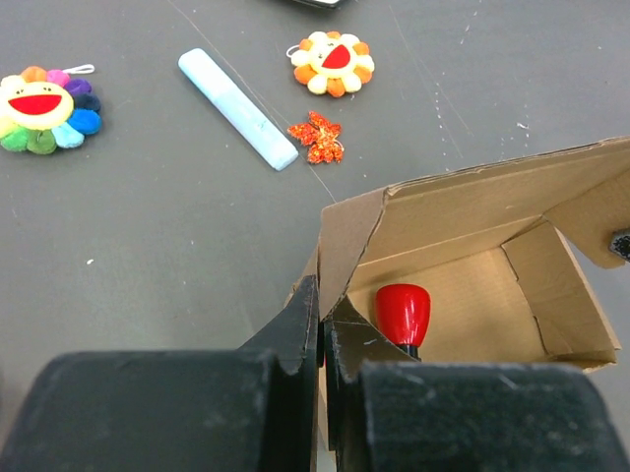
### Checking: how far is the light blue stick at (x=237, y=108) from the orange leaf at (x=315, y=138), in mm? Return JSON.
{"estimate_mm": 62}

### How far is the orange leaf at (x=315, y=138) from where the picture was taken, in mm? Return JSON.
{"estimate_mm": 296}

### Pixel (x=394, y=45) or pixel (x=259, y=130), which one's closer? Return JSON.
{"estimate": "pixel (x=259, y=130)"}

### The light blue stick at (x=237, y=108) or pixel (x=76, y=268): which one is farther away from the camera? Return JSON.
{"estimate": "light blue stick at (x=237, y=108)"}

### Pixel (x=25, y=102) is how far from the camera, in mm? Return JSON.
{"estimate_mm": 251}

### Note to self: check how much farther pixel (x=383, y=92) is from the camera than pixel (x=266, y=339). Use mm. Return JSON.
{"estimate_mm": 250}

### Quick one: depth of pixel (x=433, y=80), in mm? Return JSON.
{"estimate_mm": 353}

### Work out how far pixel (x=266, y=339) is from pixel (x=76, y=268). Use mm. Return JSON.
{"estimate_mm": 207}

